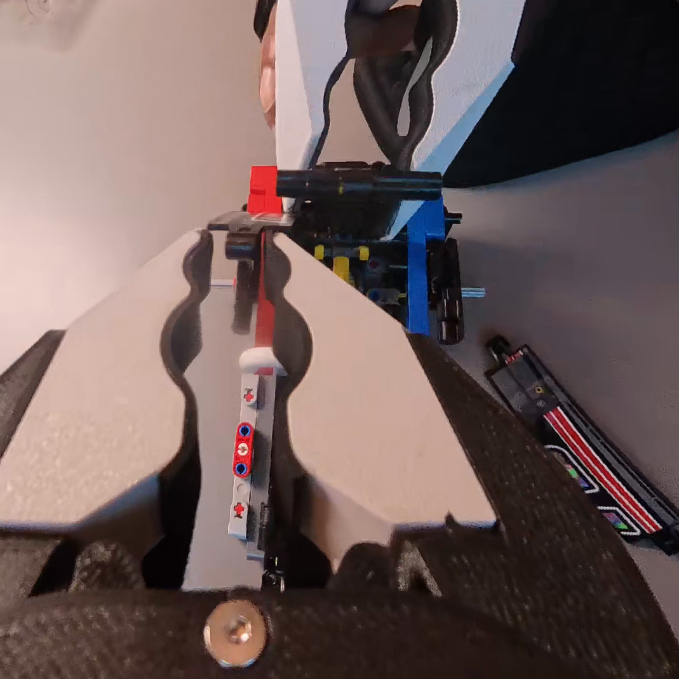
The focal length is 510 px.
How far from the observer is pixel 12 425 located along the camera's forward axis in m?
0.070

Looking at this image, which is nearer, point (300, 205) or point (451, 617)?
point (451, 617)

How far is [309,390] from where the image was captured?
8.5cm

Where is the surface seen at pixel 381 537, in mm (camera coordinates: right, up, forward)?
(4, -24, 69)

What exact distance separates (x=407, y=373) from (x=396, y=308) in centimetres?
12.4

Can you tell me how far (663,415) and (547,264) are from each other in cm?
8.2

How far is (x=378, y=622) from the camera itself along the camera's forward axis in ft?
0.184

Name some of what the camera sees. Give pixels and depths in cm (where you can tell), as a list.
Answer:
- lego car (389, 254)
- grey counter (92, 148): 29.3 cm

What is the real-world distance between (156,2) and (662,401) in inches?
15.34

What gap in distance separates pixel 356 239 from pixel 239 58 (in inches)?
8.71

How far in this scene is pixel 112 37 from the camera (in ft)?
1.050

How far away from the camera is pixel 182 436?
74 mm

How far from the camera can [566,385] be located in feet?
0.871

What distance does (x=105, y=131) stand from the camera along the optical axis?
0.297 metres

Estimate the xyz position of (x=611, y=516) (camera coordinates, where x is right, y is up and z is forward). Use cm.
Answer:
(10.6, -6.9, 24.4)

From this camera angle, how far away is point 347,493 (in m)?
0.072

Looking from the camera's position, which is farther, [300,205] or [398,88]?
[398,88]
